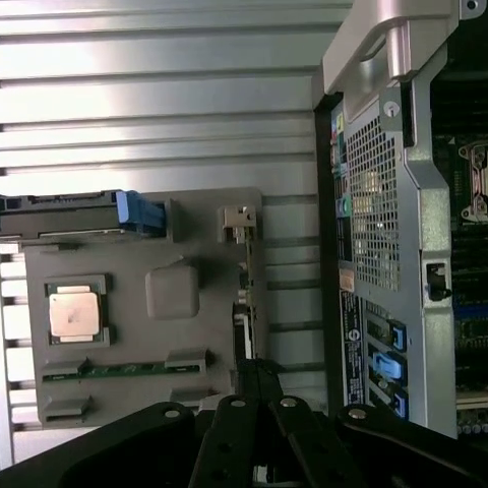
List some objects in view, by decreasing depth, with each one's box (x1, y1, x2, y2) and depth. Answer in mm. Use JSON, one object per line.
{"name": "gray parts tray", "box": [24, 189, 267, 427], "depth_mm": 367}
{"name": "green RAM module", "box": [43, 363, 200, 381], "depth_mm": 351}
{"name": "CPU processor", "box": [46, 277, 110, 345], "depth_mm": 349}

